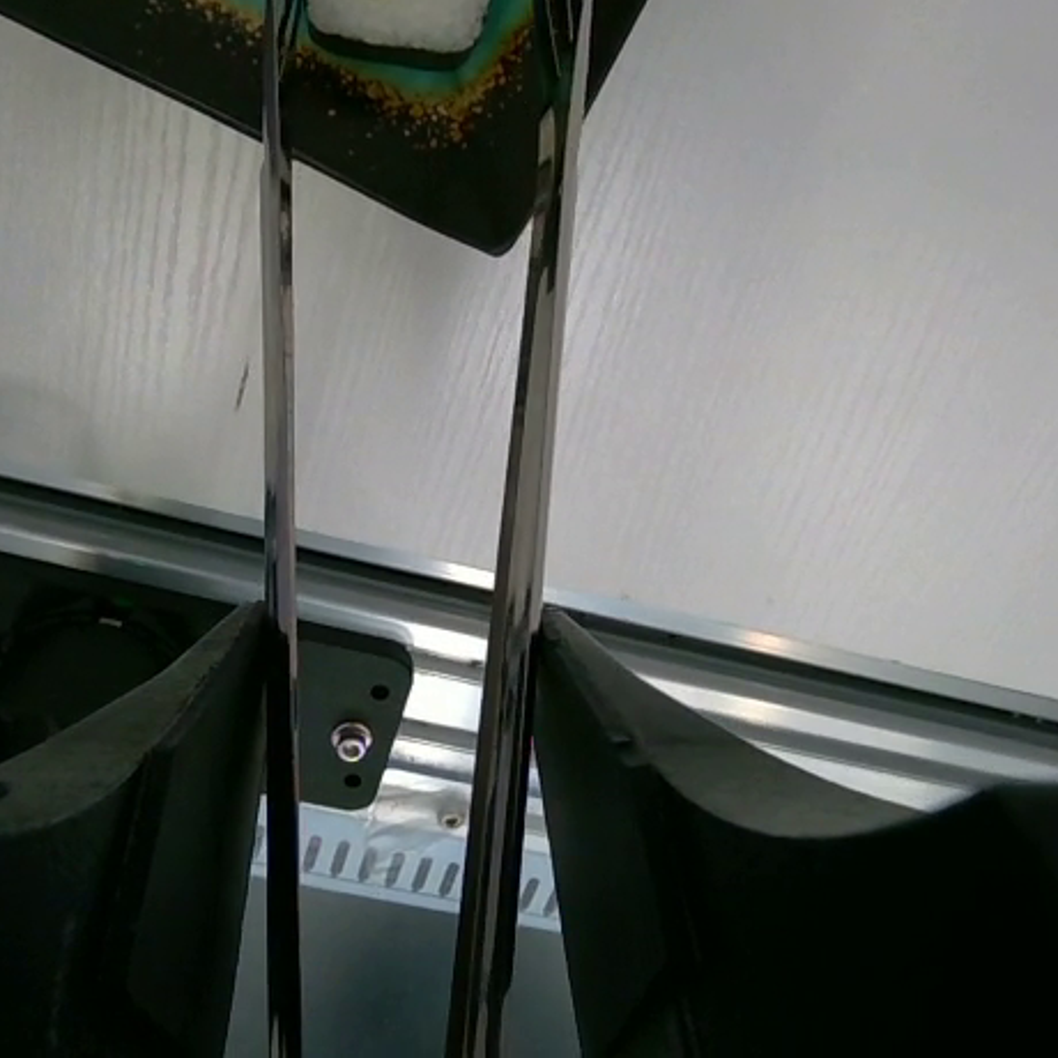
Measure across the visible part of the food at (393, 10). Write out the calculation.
True size ~ 3.9 cm
Opposite edges: (309, 10), (486, 10)
Apparent size = 486 - 309 = 177 px
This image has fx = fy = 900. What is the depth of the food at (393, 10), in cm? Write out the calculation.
Depth = focal length * true size / apparent size = 900 * 3.9 / 177 = 19.8 cm
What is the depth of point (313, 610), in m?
0.298
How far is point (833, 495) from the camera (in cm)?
28.5
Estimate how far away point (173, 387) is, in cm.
26.7
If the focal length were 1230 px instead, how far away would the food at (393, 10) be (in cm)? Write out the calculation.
Depth = focal length * true size / apparent size = 1230 * 3.9 / 177 = 27.1 cm
